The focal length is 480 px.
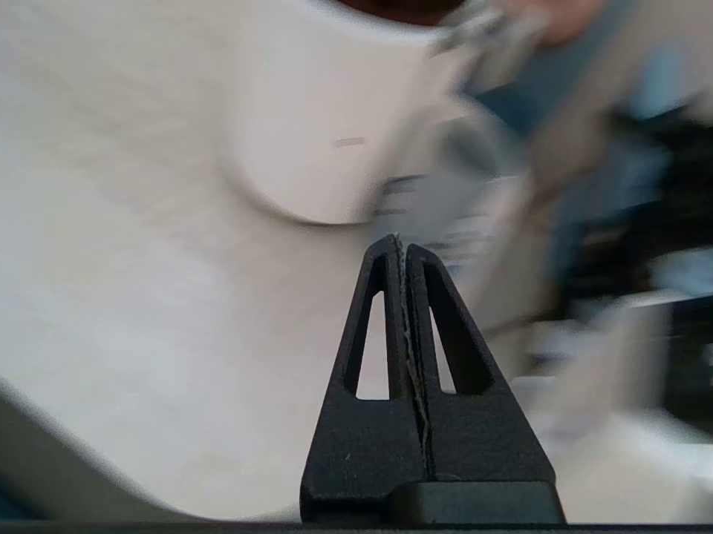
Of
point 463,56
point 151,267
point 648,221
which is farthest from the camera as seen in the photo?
point 648,221

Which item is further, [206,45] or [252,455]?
[206,45]

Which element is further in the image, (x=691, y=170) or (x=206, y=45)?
(x=206, y=45)

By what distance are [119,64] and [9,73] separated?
119mm

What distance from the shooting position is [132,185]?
51.0 cm

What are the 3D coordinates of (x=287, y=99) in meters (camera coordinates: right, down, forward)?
(-0.057, -0.139, 0.398)

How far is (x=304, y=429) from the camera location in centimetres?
41.5

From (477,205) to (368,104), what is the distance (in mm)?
142

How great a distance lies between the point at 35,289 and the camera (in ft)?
1.38

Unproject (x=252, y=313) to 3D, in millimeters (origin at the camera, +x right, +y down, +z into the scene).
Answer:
(-100, 45, 465)

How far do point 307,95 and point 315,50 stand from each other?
0.133 feet

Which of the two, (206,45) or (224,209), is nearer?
(224,209)

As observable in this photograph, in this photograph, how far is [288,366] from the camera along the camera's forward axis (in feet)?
1.46

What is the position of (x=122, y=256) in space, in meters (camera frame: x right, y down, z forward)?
(-0.226, -0.010, 0.461)

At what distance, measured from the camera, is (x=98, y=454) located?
0.36 meters

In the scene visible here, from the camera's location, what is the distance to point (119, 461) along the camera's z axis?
0.36 meters

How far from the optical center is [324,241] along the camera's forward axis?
536mm

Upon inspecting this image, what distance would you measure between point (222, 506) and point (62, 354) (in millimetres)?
184

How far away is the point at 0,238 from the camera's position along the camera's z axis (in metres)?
0.44

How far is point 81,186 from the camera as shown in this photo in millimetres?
493

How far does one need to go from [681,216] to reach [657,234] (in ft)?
0.14

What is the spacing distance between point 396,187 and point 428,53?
15.9cm

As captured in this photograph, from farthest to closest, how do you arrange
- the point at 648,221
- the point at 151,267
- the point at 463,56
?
the point at 648,221 → the point at 151,267 → the point at 463,56
